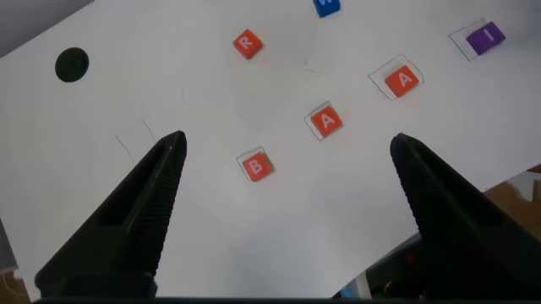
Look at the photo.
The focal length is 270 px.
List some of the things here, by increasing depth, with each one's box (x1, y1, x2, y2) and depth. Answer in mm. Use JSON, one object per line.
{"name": "purple letter block", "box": [466, 22, 505, 55], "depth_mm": 355}
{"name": "red letter block", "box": [311, 106, 342, 138], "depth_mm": 364}
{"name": "red letter block", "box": [385, 65, 419, 97], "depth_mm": 364}
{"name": "red letter block", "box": [242, 152, 272, 182], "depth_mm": 366}
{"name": "red letter block", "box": [233, 30, 262, 59], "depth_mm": 388}
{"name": "dark green round disc", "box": [55, 47, 89, 83], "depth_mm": 436}

